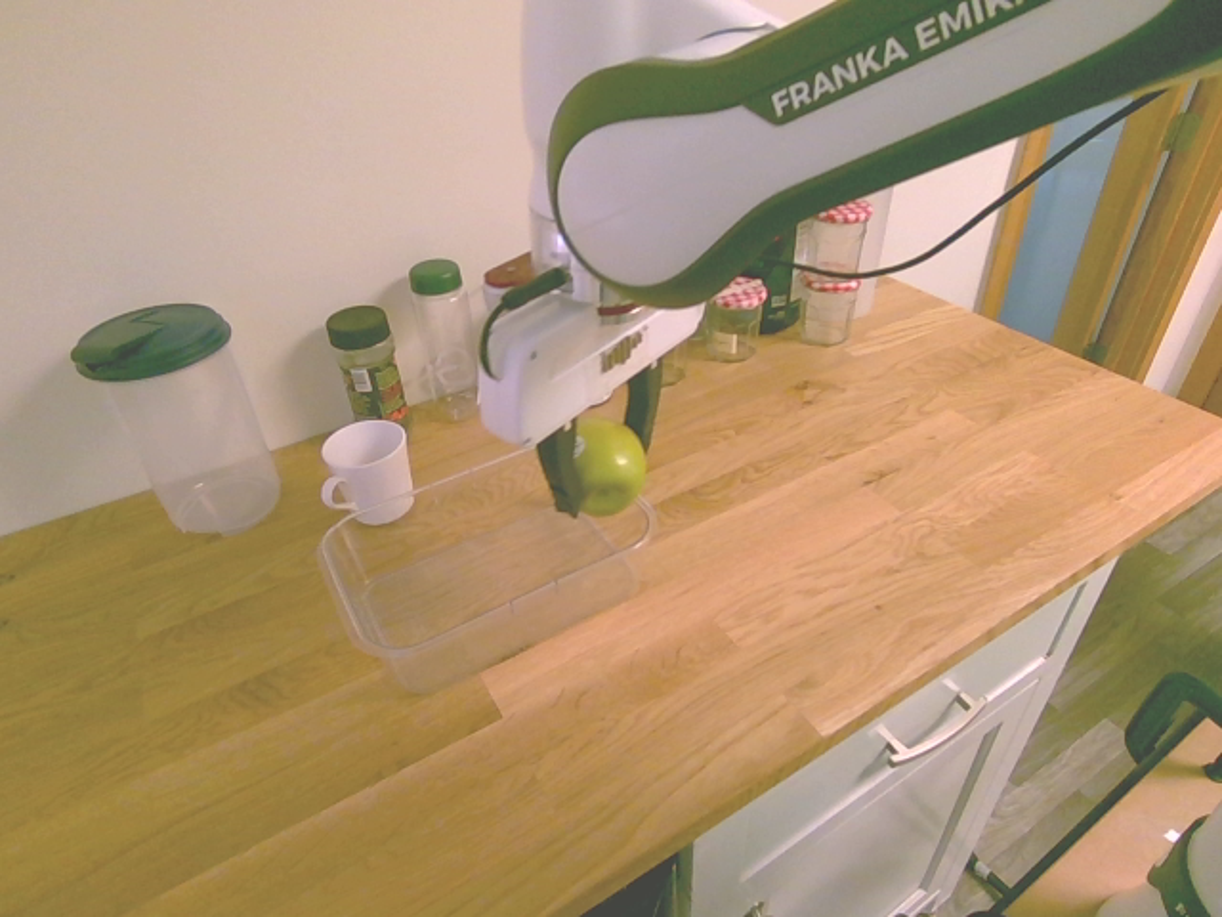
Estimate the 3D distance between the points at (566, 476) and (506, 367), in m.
0.117
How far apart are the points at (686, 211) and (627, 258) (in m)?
0.032
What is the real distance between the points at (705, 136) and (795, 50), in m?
0.039
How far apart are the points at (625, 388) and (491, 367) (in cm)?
16.0
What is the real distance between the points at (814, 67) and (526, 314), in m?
0.218
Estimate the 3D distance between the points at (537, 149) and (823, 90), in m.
0.195
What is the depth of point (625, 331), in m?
0.487
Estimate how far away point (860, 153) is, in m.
0.251
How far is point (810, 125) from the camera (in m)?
0.251
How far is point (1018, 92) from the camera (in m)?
0.225
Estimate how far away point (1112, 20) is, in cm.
20.9
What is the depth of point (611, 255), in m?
0.300
